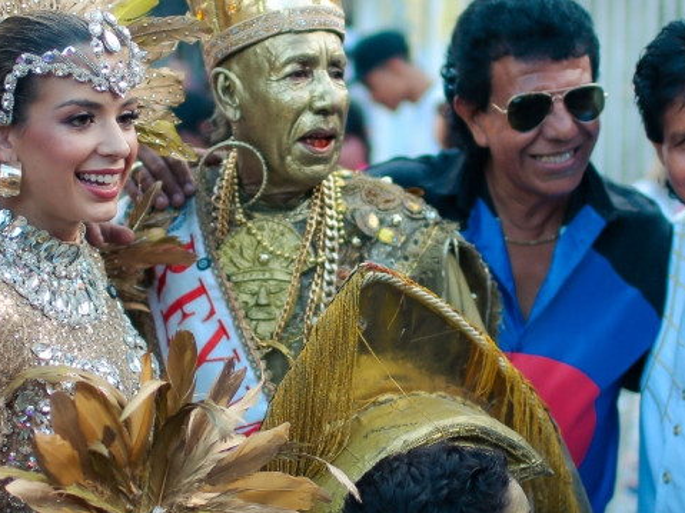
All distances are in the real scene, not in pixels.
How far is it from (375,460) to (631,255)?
129cm

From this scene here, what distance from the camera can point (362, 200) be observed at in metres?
3.29

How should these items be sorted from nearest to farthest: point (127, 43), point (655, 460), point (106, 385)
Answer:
point (106, 385), point (127, 43), point (655, 460)

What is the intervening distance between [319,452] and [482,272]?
87cm

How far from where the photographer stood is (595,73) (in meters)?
3.56

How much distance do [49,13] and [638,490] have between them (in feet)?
6.02

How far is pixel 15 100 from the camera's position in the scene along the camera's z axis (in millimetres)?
2544

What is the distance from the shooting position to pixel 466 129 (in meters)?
3.65

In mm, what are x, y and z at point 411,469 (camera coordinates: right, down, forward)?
(123, 383, 2405)

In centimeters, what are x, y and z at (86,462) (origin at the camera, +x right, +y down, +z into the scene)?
(-41, 33, 214)

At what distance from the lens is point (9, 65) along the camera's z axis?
254 cm

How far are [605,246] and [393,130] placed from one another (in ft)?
18.4

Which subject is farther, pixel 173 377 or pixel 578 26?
pixel 578 26

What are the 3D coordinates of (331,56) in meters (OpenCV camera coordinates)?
(-0.03, -0.49, 3.26)

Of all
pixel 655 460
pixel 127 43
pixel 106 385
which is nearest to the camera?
pixel 106 385

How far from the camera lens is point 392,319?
2678 millimetres

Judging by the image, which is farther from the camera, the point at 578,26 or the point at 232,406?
the point at 578,26

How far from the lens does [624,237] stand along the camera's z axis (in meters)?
3.51

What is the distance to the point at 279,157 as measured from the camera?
3.20 meters

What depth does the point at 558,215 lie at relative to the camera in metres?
3.55

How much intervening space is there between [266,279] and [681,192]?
0.98 meters

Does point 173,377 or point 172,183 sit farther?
point 172,183

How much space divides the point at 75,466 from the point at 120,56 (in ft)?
2.82
